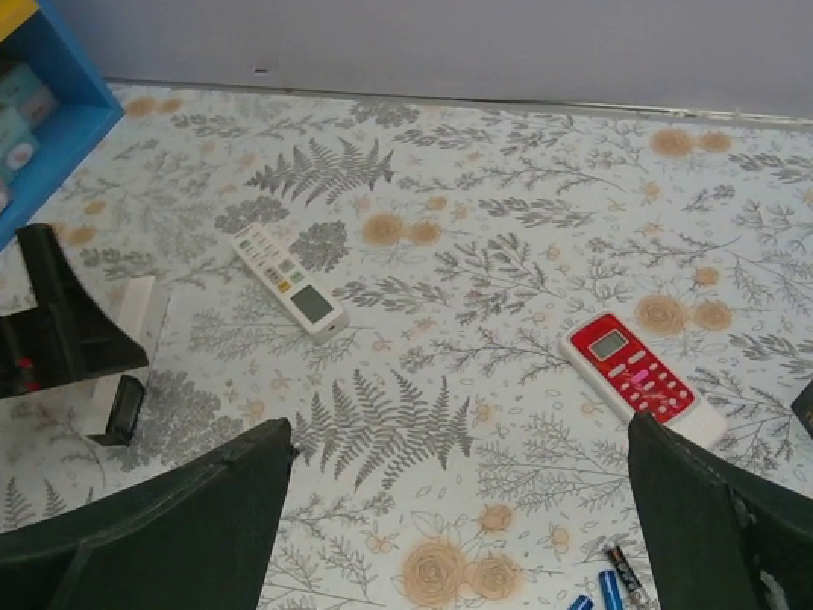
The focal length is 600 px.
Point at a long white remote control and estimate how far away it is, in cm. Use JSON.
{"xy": [320, 314], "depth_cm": 49.3}
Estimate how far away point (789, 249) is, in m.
0.496
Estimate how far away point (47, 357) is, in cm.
36.4
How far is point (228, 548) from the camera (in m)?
0.109
